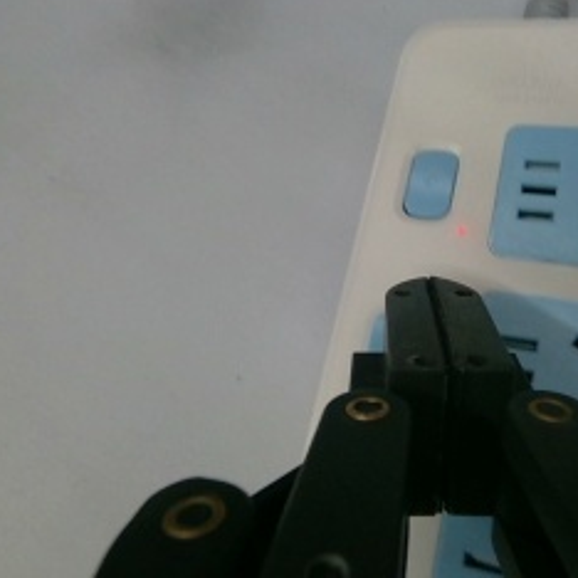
Width across the blue-grey switch at (433, 184), please. Measure in millimeters. No need to be exact.
~11 millimeters
At what distance from the camera does the power strip at (539, 134) appear, in millimeters? No need to be exact.
~124 millimeters
How far does the camera sit from the blue-grey switch at (433, 184), in millimeters? No need to be exact.
~127 millimeters
